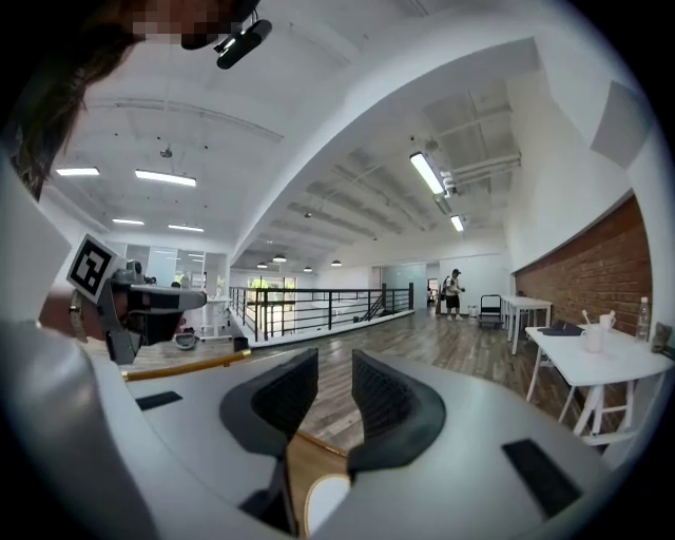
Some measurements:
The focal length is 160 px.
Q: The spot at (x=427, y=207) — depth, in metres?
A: 4.128
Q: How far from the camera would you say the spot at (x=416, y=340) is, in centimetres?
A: 275.0
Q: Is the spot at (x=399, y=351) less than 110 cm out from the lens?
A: No.
